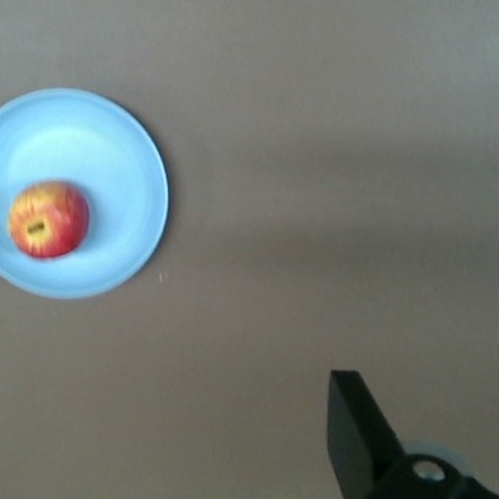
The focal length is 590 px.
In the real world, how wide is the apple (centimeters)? 7.0
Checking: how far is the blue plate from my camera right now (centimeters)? 57.3
